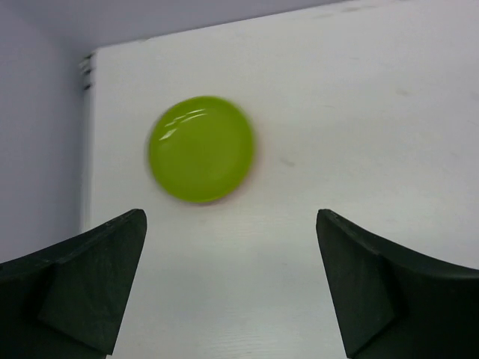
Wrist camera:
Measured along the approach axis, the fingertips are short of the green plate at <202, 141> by 218 mm.
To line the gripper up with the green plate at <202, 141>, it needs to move 48 mm to the left.
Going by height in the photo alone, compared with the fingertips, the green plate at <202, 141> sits higher.
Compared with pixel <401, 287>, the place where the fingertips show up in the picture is higher.
